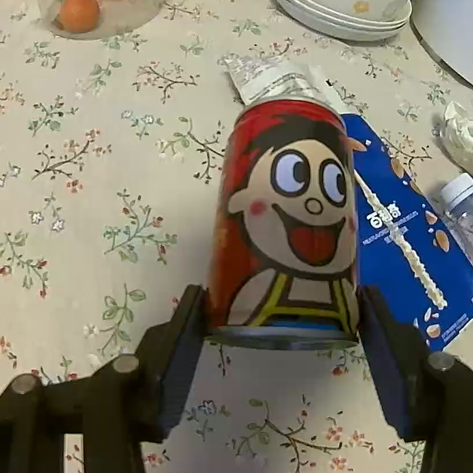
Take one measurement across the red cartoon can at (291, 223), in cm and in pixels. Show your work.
True span ≈ 4.4 cm
Endpoints: (215, 223), (356, 223)
Apparent span = 356 − 215 = 141 px
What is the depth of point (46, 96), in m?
0.234
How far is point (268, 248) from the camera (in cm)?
9.6
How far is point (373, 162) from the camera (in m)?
0.250
